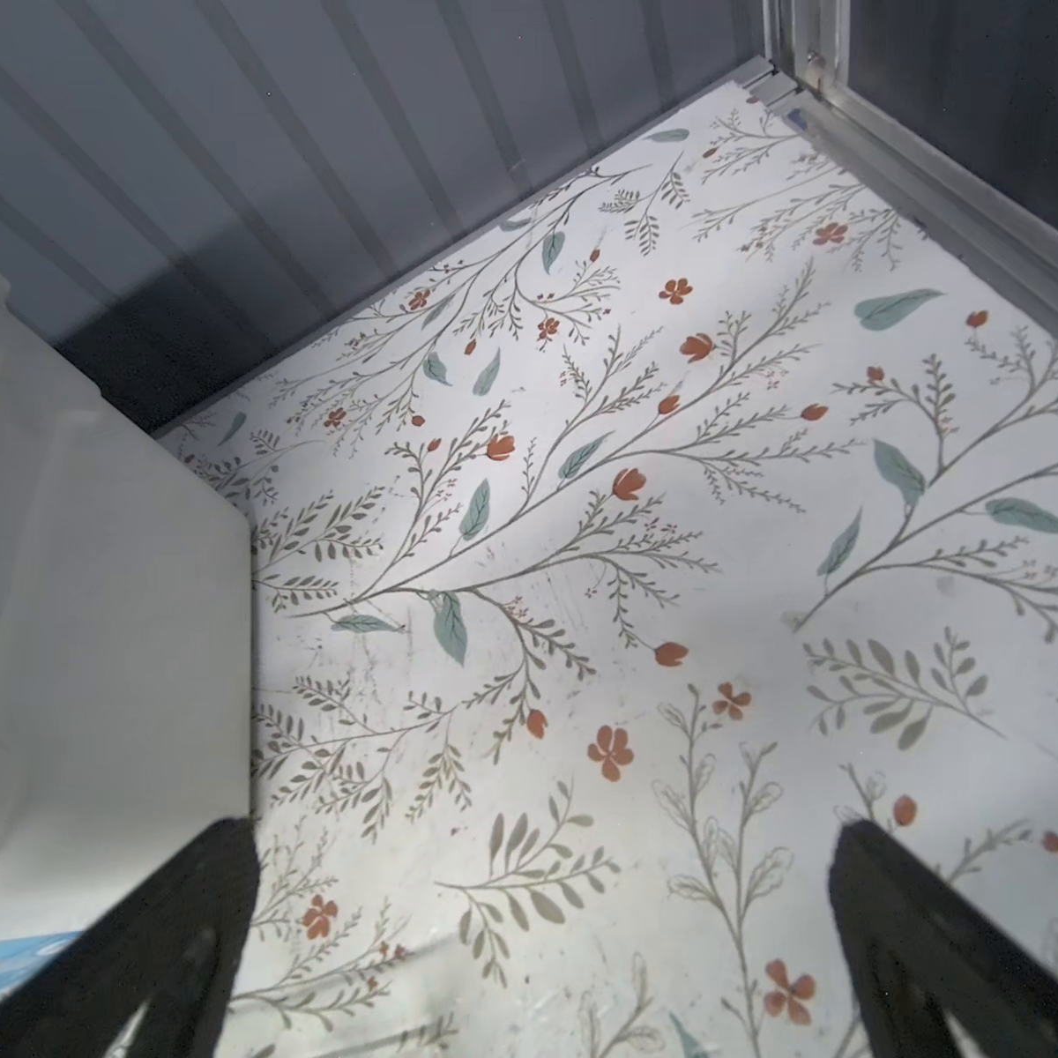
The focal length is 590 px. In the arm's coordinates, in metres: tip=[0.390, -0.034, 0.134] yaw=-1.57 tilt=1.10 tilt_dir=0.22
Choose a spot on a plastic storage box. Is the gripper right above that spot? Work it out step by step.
Plastic storage box: pixel (3, 596)
Where the gripper would land: (680, 893)
Error right in the picture: about -0.179 m
Error up in the picture: about 0.073 m
Picture right, in the arm's axes = (cos(yaw), sin(yaw)) = (cos(-1.57), sin(-1.57)) = (0.001, -1.000)
Picture up, in the arm's axes = (-sin(yaw), cos(yaw)) = (1.000, 0.001)
Move = error right * picture right + error up * picture up = -0.179 * (0.001, -1.000) + 0.073 * (1.000, 0.001) = (0.073, 0.179) m
Target = tip + move = (0.390, -0.034) + (0.073, 0.179) = (0.463, 0.145) m
Distance to move = sqrt(0.073^2 + 0.179^2) = 0.193 m
Lined up (within 0.02 m)? 0.193 >= 0.02, so no
